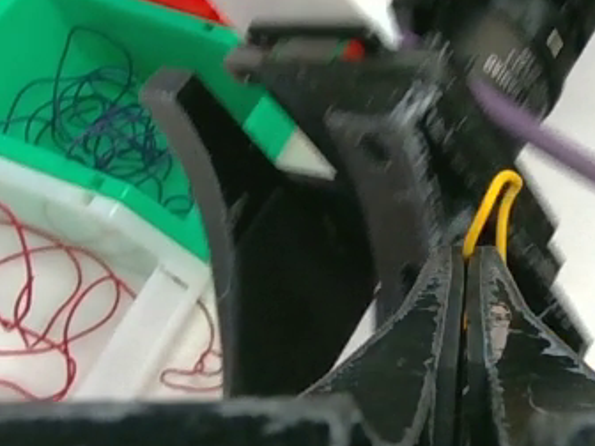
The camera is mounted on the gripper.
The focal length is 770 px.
Q: Please report the distance between the lens and the point at (285, 66).
A: 18.8 centimetres
Q: how far away is the point at (404, 236) from the camera in this shot
A: 16.8 centimetres
Q: Estimate how far from the lens the point at (43, 257) is.
A: 49.3 centimetres
Q: The point at (353, 299) and the point at (114, 322): which one is nearer to the camera?
A: the point at (353, 299)
